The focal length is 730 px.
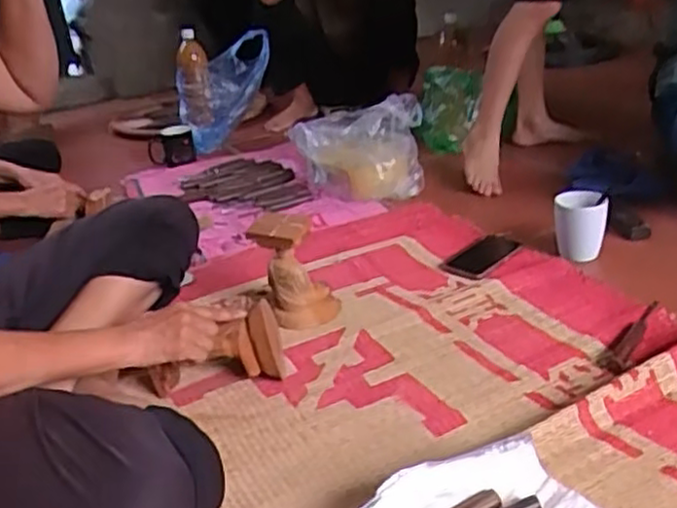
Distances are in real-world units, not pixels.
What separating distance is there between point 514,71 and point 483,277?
1.827ft

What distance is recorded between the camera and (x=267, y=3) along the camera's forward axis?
207.1 centimetres

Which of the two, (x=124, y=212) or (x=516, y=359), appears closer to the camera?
(x=516, y=359)

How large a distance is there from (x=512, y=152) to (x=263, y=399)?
44.90 inches

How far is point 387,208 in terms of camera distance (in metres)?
1.567

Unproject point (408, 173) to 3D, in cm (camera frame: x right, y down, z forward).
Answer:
(14.9, -17.2, 157.5)

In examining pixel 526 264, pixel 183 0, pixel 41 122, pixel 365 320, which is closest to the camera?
pixel 365 320

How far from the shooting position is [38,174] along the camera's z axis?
1532 millimetres

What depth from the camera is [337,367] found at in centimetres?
104.6

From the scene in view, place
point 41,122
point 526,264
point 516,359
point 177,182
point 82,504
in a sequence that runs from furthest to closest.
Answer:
point 41,122 → point 177,182 → point 526,264 → point 516,359 → point 82,504

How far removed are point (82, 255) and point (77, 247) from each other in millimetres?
16

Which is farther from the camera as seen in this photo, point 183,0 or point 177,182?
point 183,0

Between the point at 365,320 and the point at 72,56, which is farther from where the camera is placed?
the point at 72,56

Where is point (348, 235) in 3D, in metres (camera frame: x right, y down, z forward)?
(0.020, -0.037, 1.442)

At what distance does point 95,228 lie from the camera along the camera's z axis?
1.164 metres

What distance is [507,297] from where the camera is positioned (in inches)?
46.85

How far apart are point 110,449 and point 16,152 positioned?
1.111 m

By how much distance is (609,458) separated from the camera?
0.832 meters

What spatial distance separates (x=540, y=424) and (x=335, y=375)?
296 mm

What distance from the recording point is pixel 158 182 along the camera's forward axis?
1.817m

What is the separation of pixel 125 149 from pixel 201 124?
29.4cm

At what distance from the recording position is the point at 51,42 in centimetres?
94.7

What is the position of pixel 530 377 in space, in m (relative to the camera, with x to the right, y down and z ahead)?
(0.256, 0.164, 0.981)
